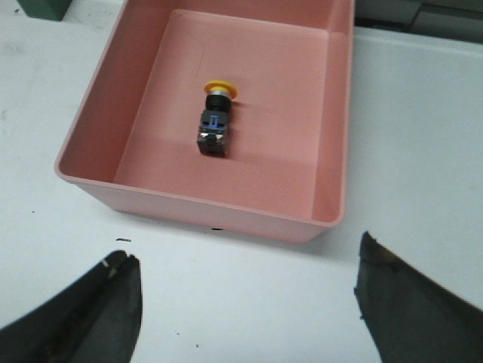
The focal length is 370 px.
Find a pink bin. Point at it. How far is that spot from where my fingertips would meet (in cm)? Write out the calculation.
Where the fingertips would meet: at (248, 274), depth ~ 11.7 cm
Pink bin: at (130, 151), depth ~ 42.0 cm
Forward = object depth - fingertip depth = 42.0 - 11.7 = 30.3 cm
Right of the fingertips ~ -12.6 cm
Down from the fingertips ~ -5.6 cm
Total distance = sqrt(forward**2 + right**2 + down**2) = sqrt(30.3**2 + (-12.6)**2 + (-5.6)**2) = 33.3 cm
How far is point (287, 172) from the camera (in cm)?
41.3
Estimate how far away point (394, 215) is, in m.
0.398
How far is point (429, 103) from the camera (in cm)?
45.8
